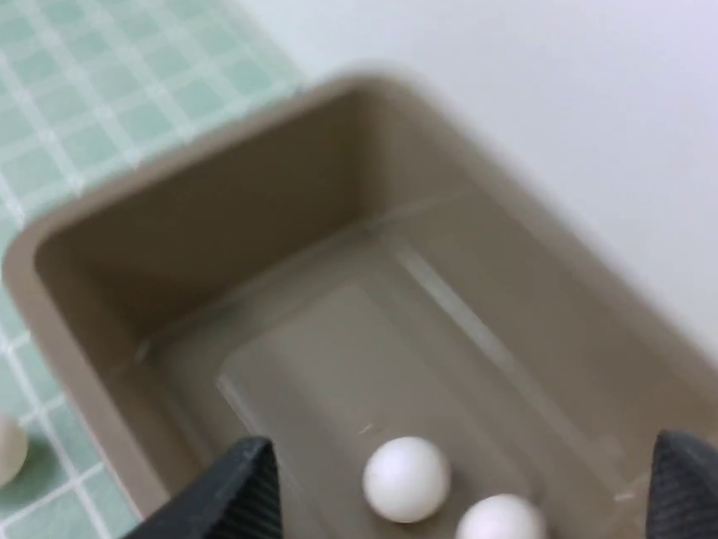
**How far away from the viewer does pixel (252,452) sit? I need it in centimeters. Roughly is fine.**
Roughly 11 cm

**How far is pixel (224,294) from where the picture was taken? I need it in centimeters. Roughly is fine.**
Roughly 45 cm

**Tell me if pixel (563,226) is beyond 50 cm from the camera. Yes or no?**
No

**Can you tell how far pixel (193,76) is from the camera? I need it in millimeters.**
Roughly 565 mm

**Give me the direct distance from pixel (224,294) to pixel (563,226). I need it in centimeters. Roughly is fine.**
Roughly 20 cm

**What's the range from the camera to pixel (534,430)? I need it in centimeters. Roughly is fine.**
Roughly 39 cm

